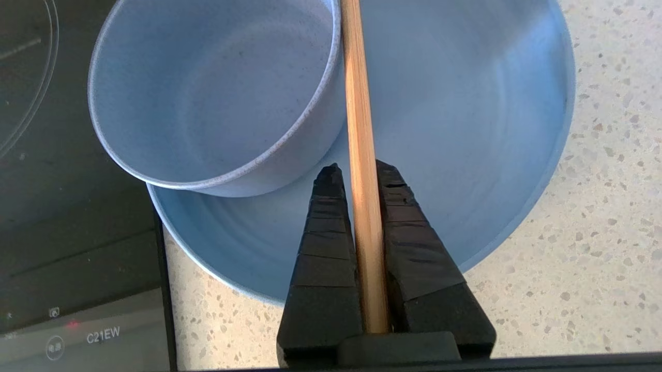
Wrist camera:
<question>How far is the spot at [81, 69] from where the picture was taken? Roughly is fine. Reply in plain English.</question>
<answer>Close to 24 centimeters.</answer>
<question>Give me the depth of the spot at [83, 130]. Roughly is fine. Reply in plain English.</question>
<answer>The camera is 23 centimeters from the spot at [83, 130].</answer>
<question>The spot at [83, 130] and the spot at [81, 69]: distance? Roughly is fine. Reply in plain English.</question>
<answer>Estimated: 5 centimeters.</answer>
